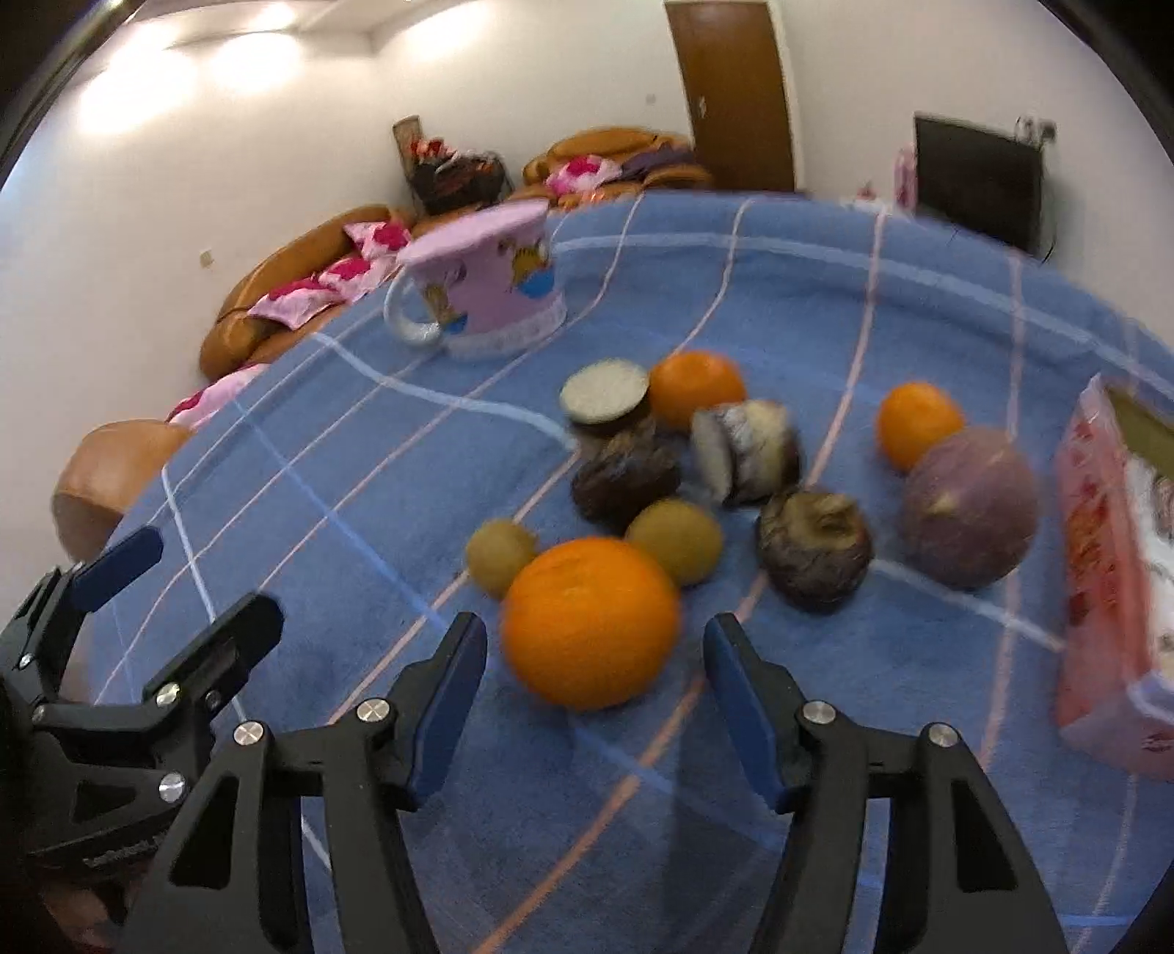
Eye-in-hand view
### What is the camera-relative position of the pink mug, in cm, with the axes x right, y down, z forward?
(-6.1, -13.1, 22.6)

